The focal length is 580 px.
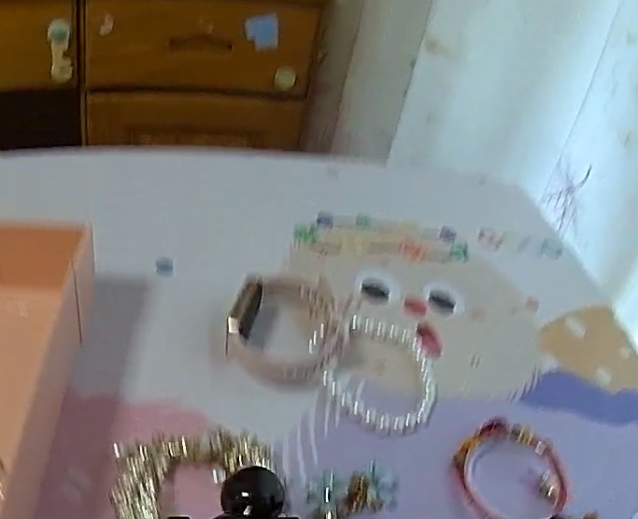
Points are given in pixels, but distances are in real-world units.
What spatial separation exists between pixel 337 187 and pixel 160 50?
0.46 meters

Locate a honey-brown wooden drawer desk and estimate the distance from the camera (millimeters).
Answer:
(2,67), 708 millimeters

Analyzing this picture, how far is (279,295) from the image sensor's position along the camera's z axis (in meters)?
0.32

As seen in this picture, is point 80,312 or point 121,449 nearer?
point 121,449

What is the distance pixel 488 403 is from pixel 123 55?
686 millimetres

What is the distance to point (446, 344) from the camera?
1.093 feet

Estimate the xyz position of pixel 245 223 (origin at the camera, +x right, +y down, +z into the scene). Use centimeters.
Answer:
(-4.8, -2.5, 38.1)

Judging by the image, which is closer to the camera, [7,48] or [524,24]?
[524,24]

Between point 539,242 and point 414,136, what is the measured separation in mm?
176

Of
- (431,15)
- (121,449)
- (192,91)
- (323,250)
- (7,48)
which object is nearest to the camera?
(121,449)

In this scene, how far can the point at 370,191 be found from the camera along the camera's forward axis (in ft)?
1.49

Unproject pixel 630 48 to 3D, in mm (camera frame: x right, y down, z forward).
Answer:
(238, -171, 370)

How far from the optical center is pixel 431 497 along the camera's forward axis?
0.25 m

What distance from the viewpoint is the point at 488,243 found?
434 mm

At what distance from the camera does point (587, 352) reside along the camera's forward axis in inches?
14.32

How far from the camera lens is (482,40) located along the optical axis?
1.632 feet

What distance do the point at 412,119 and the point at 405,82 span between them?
2.07 inches

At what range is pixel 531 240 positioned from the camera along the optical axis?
0.46 m
